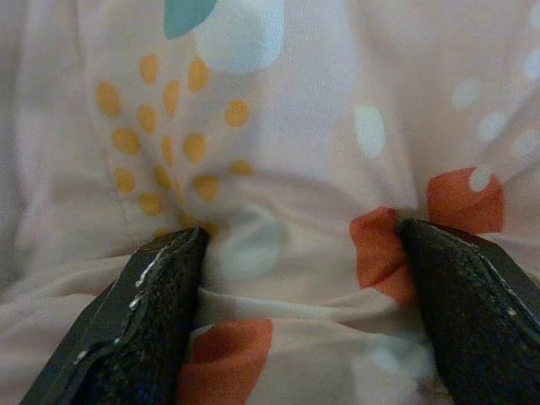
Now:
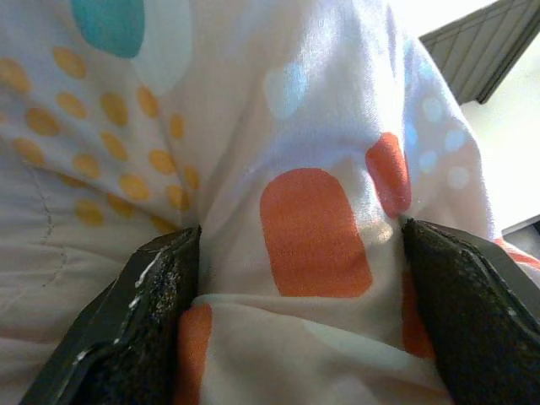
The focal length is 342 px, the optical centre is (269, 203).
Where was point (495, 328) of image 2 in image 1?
on the gripper
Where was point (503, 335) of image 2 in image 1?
on the gripper
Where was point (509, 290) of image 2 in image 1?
on the gripper
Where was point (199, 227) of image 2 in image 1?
moved
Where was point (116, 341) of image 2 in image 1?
on the gripper
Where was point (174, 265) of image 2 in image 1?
on the gripper
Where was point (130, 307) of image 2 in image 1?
on the gripper
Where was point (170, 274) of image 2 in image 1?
on the gripper
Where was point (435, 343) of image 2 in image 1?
on the gripper
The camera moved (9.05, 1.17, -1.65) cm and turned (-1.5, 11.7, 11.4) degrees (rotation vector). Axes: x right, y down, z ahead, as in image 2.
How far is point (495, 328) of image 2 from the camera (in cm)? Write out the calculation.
Match in image 1: it moves with the camera, so can't triangulate
Depth ≈ 6.4 cm
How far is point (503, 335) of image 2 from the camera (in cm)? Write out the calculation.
Match in image 1: it moves with the camera, so can't triangulate
Depth ≈ 6.2 cm
